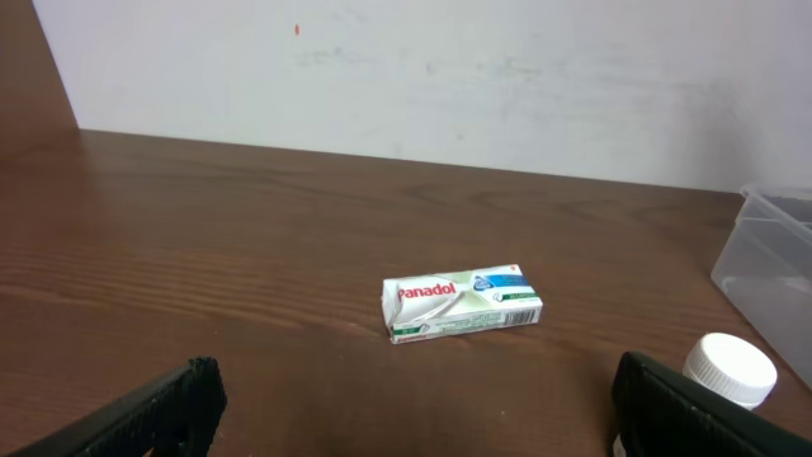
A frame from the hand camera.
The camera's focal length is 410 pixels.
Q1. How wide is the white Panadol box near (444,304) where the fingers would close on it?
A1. 4.9 centimeters

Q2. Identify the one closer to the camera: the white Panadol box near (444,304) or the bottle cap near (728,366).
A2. the bottle cap

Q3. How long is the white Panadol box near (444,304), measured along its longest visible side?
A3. 12.2 centimeters

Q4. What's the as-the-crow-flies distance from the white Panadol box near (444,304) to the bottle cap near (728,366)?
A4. 18.0 centimeters

